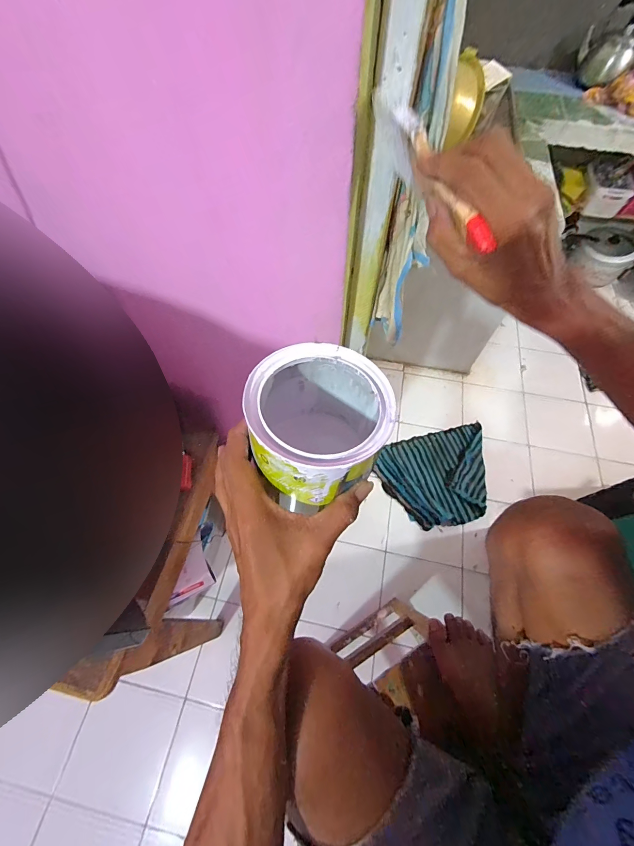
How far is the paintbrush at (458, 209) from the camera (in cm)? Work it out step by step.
Edges: (390, 108), (487, 254)
Actual span parallel to the image plane: about 12.9 cm
Span in the image = sqrt((487 - 390)^2 + (254 - 108)^2) = 175 px
Focal length: about 340 px
Distance from the camera = focal length * actual span / span in the image = 340 * 12.9 / 175 = 25.1 cm
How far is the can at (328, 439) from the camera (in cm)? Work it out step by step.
Edges: (312, 342), (312, 513)
Actual span parallel to the image plane: about 14.1 cm
Span in the image = 513 - 342 = 171 px
Distance from the camera = focal length * actual span / span in the image = 340 * 14.1 / 171 = 28.0 cm
